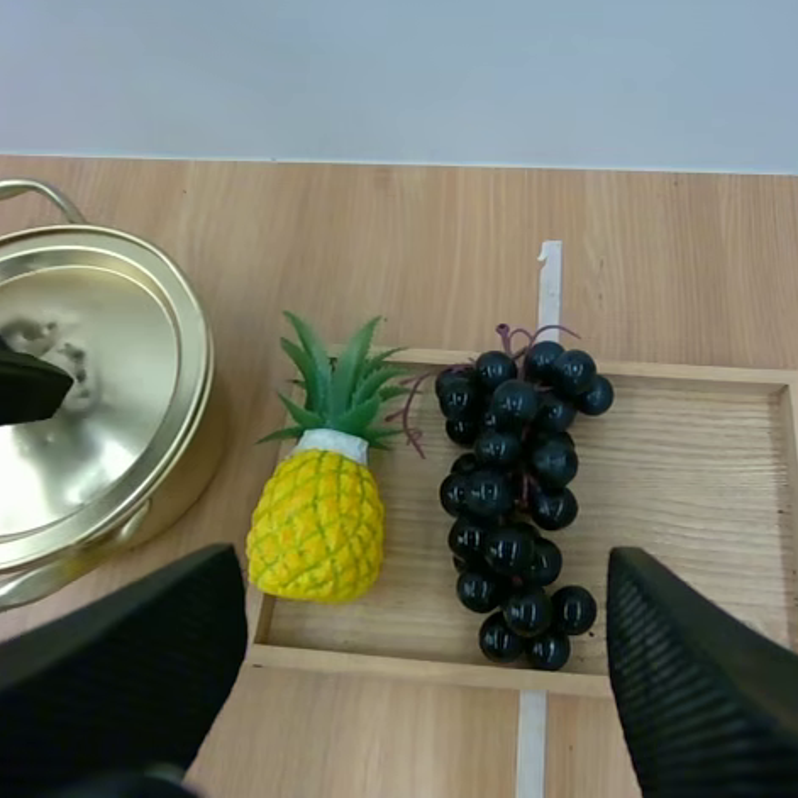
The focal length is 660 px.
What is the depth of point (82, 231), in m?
0.324
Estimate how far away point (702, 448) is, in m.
0.334
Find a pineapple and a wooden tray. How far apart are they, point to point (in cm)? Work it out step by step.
Pineapple: at (315, 536), depth: about 26.6 cm
Wooden tray: at (695, 476), depth: about 32.9 cm
Difference across the image: about 17.3 cm
Depth difference = 32.9 - 26.6 = 6.3 cm
Total distance = sqrt(difference across the image^2 + depth difference^2) = sqrt(17.3^2 + 6.3^2) = 18.4 cm
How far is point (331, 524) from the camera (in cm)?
27.0
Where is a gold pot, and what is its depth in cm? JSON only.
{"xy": [78, 485], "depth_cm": 27.3}
